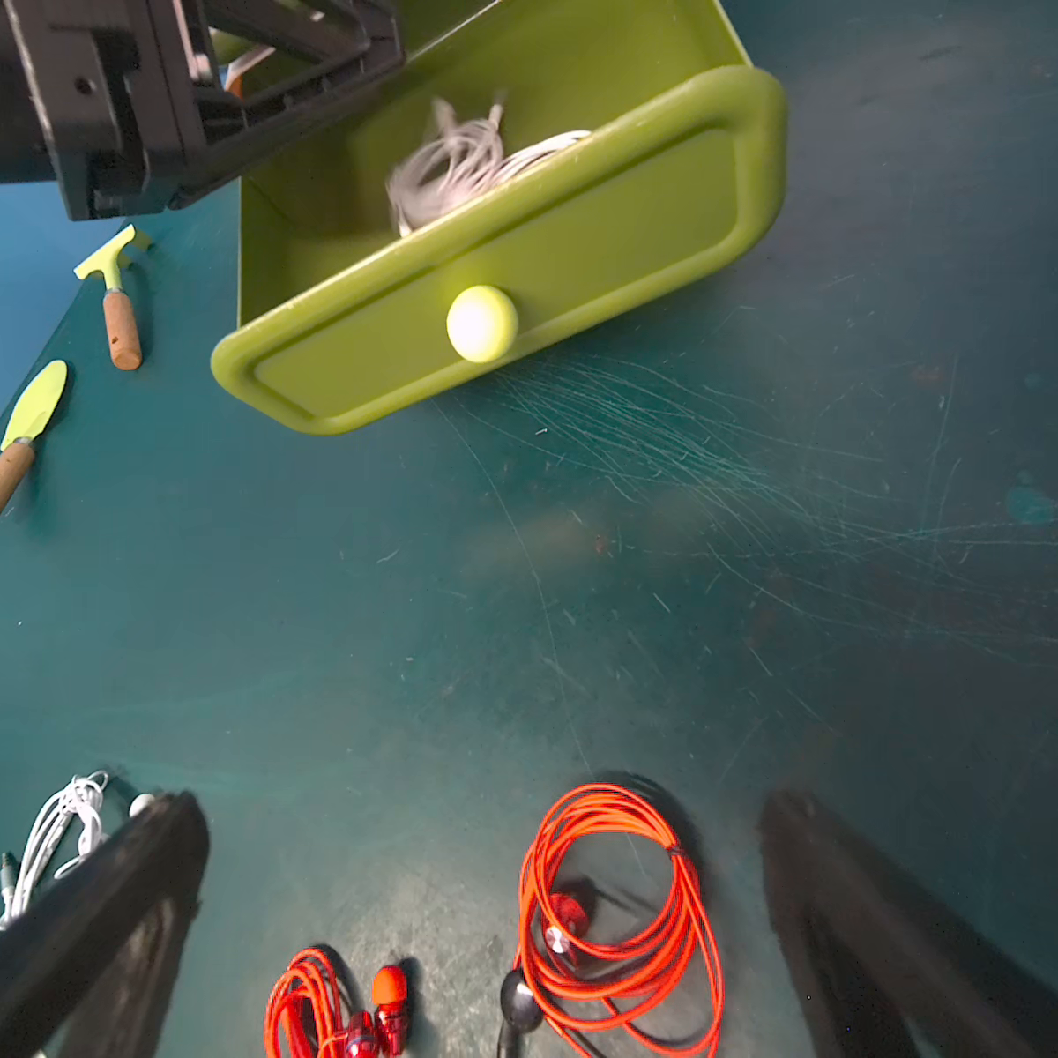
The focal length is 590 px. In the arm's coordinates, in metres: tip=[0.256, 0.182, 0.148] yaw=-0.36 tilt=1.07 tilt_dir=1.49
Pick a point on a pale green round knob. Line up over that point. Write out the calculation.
Pale green round knob: at (480, 314)
Going straight down, the gripper lands at: (647, 867)
Offset right in the image ≈ -0.011 m
Offset up in the image ≈ 0.146 m
Image right, in the arm's axes = (cos(yaw), sin(yaw)) = (cos(-0.36), sin(-0.36)) = (0.936, -0.352)
Image up, in the arm's axes = (-sin(yaw), cos(yaw)) = (0.352, 0.936)
Move = offset right × image right + offset up × image up = -0.011 × (0.936, -0.352) + 0.146 × (0.352, 0.936) = (0.041, 0.141) m
Target = tip + move = (0.256, 0.182) + (0.041, 0.141) = (0.297, 0.323) m
Length of the move = √(0.041² + 0.141²) = 0.147 m
Already lined up (within 0.02 m)? 0.147 ≥ 0.02, so no
